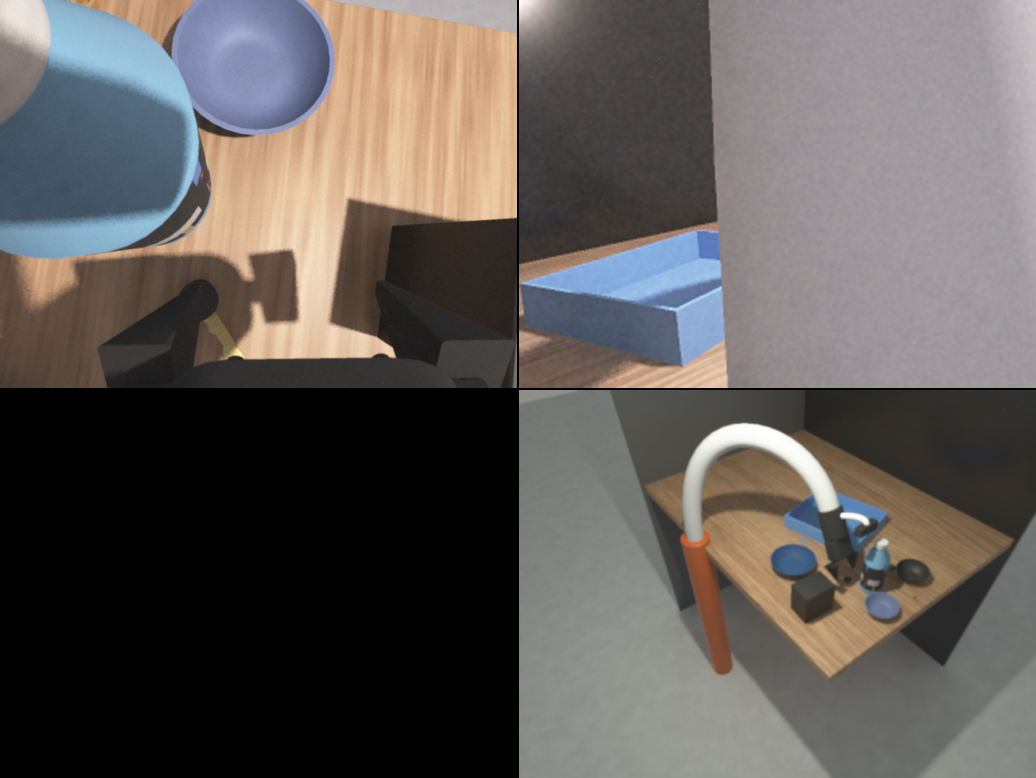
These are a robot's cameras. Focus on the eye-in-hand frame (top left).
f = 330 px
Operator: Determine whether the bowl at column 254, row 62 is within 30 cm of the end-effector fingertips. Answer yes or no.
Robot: Yes.
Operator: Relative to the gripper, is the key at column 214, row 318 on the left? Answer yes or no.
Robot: Yes.
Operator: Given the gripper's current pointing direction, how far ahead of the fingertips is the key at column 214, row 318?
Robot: 3.5 cm.
